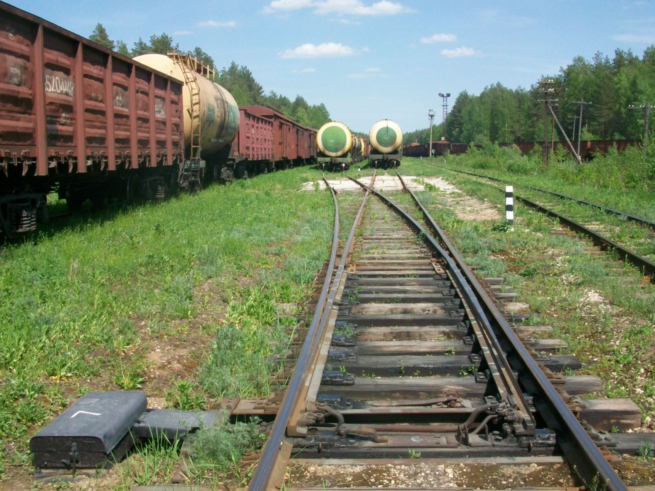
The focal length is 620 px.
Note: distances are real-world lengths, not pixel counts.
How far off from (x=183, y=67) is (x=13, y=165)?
29.8 feet

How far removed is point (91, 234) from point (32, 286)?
3029 millimetres

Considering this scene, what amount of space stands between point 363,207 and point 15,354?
10.8m

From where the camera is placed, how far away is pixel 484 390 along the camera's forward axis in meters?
4.19

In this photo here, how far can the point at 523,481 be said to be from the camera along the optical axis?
10.2 feet

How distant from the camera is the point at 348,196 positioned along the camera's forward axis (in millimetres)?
19085

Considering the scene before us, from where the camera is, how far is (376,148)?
132ft

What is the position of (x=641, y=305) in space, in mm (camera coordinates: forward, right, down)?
(6251, 3224, 616)

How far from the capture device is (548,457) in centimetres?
328

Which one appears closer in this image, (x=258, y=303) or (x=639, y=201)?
(x=258, y=303)

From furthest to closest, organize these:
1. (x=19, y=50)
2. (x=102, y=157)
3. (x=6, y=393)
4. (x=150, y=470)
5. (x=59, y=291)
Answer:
1. (x=102, y=157)
2. (x=19, y=50)
3. (x=59, y=291)
4. (x=6, y=393)
5. (x=150, y=470)

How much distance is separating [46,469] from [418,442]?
206 cm

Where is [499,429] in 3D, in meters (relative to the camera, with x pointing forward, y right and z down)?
(3.66, 1.02, 1.10)

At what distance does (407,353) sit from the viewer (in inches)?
195

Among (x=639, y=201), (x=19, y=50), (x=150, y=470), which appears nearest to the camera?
(x=150, y=470)

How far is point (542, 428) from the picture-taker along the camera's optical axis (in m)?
3.56

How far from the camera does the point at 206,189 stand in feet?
62.0

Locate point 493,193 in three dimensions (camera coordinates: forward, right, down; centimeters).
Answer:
(1872, 505, -159)

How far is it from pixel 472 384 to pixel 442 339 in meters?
1.03

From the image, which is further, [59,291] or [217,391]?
[59,291]

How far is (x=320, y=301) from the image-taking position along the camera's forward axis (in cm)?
604

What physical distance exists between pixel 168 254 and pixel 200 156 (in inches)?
442

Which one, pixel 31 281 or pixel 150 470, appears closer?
pixel 150 470
